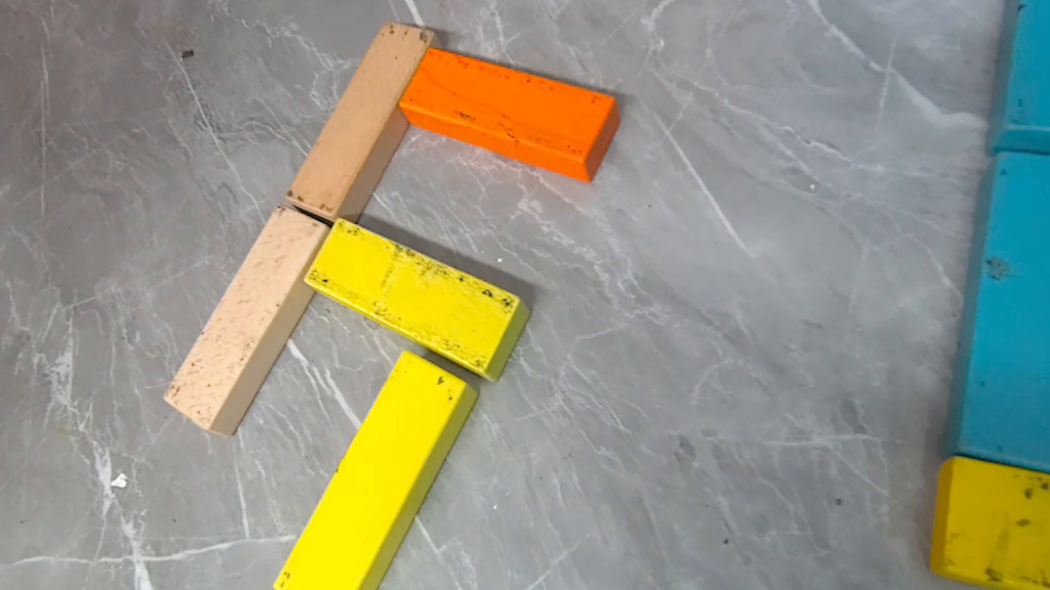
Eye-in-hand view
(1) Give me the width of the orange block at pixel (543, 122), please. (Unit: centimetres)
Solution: Somewhere near 3.2 centimetres.
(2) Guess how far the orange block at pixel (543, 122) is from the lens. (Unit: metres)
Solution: About 0.256 metres.
